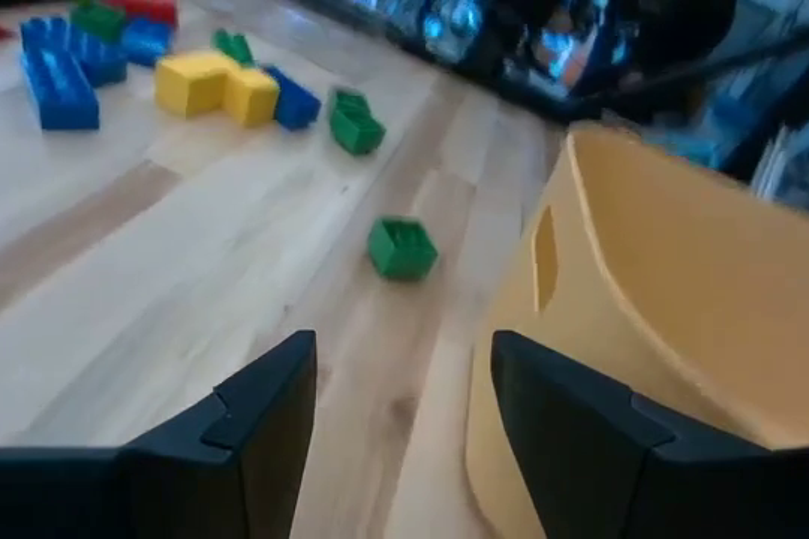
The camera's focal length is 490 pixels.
To shrink the gap between the green block at (402, 249) and the blue block at (62, 92), which way in the picture should the green block at (402, 249) be slid, right or left? left
If image x increased to the left instead, would the x of the blue block at (62, 92) minus the x of the green block at (402, 249) be positive or negative? positive
